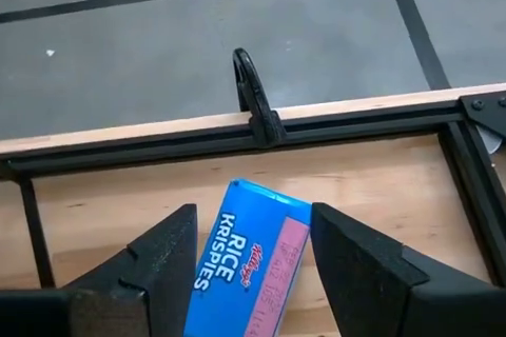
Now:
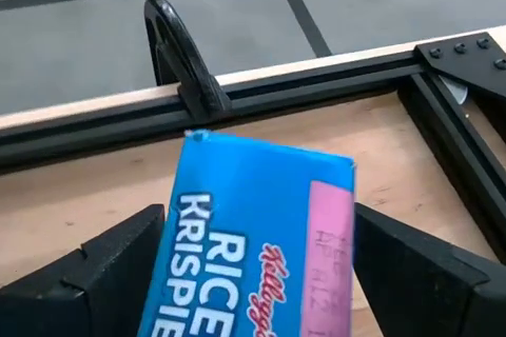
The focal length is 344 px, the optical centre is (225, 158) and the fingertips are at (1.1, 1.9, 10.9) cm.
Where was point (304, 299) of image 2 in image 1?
[267, 271]
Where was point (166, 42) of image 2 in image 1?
[245, 82]
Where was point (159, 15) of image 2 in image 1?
[241, 65]
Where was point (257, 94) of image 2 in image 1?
[311, 128]
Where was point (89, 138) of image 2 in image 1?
[181, 150]
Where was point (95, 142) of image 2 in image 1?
[186, 153]
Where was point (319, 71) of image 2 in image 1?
[366, 113]
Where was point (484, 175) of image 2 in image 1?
[492, 218]
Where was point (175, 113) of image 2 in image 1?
[244, 138]
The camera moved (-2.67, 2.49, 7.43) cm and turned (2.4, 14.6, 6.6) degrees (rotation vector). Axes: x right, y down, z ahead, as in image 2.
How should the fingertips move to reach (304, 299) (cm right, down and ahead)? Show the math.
In image 1: (267, 271)
Lens distortion: small
Without the rotation = (267, 271) rotated by (-2.4, -14.6, -6.6) degrees = (193, 286)
Shift in x = 193 - 304 = -111 px
Pixels from centre = 193 - 225 = -32 px
Depth = (focal length · move right - pixels from centre · move ahead) / shift = (344 · (-2.67) - (-32) · 7.43) / (-111) = (-918.48 - (-237.76)) / (-111) = -680.72 / (-111) = 6.1 cm
Right of the camera = (x - centre x) · depth / focal length = (304 - 225) · 6.1 / 344 = 1.4 cm
Down from the camera = (y - centre y) · depth / focal length = (299 - 158) · 6.1 / 344 = 2.5 cm
Offset = (right, down, depth) - fingertips = (1.4, 2.5, 6.1) - (1.1, 1.9, 10.9) = (0.3, 0.6, -4.8) cm
Would the fingertips close on that exact spot? maybe
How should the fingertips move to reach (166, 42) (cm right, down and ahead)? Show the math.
In image 1: (245, 82)
Lens distortion: small
Without the rotation = (245, 82) rotated by (-2.4, -14.6, -6.6) degrees = (149, 99)
Shift in y = 99 - 42 = 57 px
Pixels from centre = 99 - 158 = -59 px
Depth = (focal length · move down - pixels from centre · move ahead) / shift = (344 · 2.49 - (-59) · 7.43) / 57 = (856.56 - (-438.37)) / 57 = 1294.93 / 57 = 22.7 cm
Right of the camera = (x - centre x) · depth / focal length = (166 - 225) · 22.7 / 344 = -3.9 cm
Down from the camera = (y - centre y) · depth / focal length = (42 - 158) · 22.7 / 344 = -7.7 cm
Offset = (right, down, depth) - fingertips = (-3.9, -7.7, 22.7) - (1.1, 1.9, 10.9) = (-5.0, -9.6, 11.8) cm
Would the fingertips close on that exact spot? no
